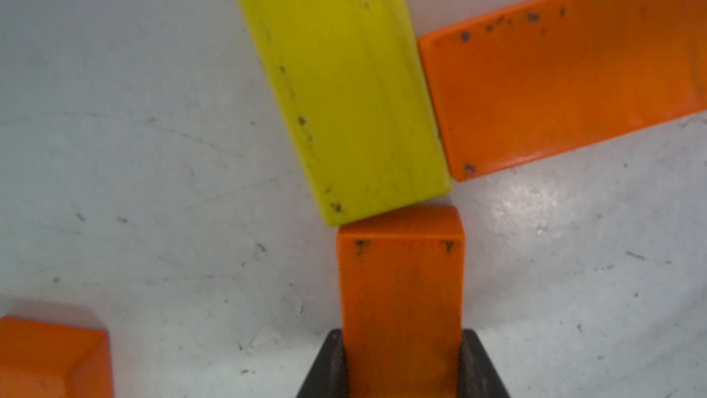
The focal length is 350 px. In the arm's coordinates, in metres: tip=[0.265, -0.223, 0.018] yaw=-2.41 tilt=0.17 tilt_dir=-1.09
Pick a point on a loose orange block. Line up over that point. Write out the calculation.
Loose orange block: pixel (33, 391)
Spot straight below the gripper: (397, 346)
Offset right in the image ≈ -0.092 m
Offset up in the image ≈ -0.004 m
Image right, in the arm's axes = (cos(yaw), sin(yaw)) = (cos(-2.41), sin(-2.41)) = (-0.744, -0.668)
Image up, in the arm's axes = (-sin(yaw), cos(yaw)) = (0.668, -0.744)
Move = offset right × image right + offset up × image up = -0.092 × (-0.744, -0.668) + (-0.004) × (0.668, -0.744) = (0.066, 0.064) m
Target = tip + move = (0.265, -0.223) + (0.066, 0.064) = (0.331, -0.159) m
Length of the move = √(0.066² + 0.064²) = 0.092 m
Lined up to begin with (within 0.02 m)? 0.092 ≥ 0.02, so no
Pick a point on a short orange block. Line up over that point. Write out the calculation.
Short orange block: pixel (402, 293)
Spot straight below the gripper: (397, 346)
Offset right in the image ≈ 0.001 m
Offset up in the image ≈ 0.023 m
Image right, in the arm's axes = (cos(yaw), sin(yaw)) = (cos(-2.41), sin(-2.41)) = (-0.744, -0.668)
Image up, in the arm's axes = (-sin(yaw), cos(yaw)) = (0.668, -0.744)
Move = offset right × image right + offset up × image up = 0.001 × (-0.744, -0.668) + 0.023 × (0.668, -0.744) = (0.015, -0.018) m
Target = tip + move = (0.265, -0.223) + (0.015, -0.018) = (0.280, -0.241) m
Length of the move = √(0.015² + (-0.018)²) = 0.023 m
Lined up to begin with (within 0.02 m)? 0.023 ≥ 0.02, so no
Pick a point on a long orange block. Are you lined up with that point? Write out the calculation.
Long orange block: pixel (636, 51)
Spot straight below the gripper: (397, 346)
Offset right in the image ≈ 0.044 m
Offset up in the image ≈ 0.072 m
Image right, in the arm's axes = (cos(yaw), sin(yaw)) = (cos(-2.41), sin(-2.41)) = (-0.744, -0.668)
Image up, in the arm's axes = (-sin(yaw), cos(yaw)) = (0.668, -0.744)
Move = offset right × image right + offset up × image up = 0.044 × (-0.744, -0.668) + 0.072 × (0.668, -0.744) = (0.015, -0.083) m
Target = tip + move = (0.265, -0.223) + (0.015, -0.083) = (0.280, -0.306) m
Length of the move = √(0.015² + (-0.083)²) = 0.084 m
Lined up (within 0.02 m)? 0.084 ≥ 0.02, so no
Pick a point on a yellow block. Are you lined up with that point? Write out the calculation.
Yellow block: pixel (329, 41)
Spot straight below the gripper: (397, 346)
Offset right in the image ≈ -0.011 m
Offset up in the image ≈ 0.074 m
Image right, in the arm's axes = (cos(yaw), sin(yaw)) = (cos(-2.41), sin(-2.41)) = (-0.744, -0.668)
Image up, in the arm's axes = (-sin(yaw), cos(yaw)) = (0.668, -0.744)
Move = offset right × image right + offset up × image up = -0.011 × (-0.744, -0.668) + 0.074 × (0.668, -0.744) = (0.058, -0.048) m
Target = tip + move = (0.265, -0.223) + (0.058, -0.048) = (0.323, -0.271) m
Length of the move = √(0.058² + (-0.048)²) = 0.075 m
Lined up (within 0.02 m)? 0.075 ≥ 0.02, so no
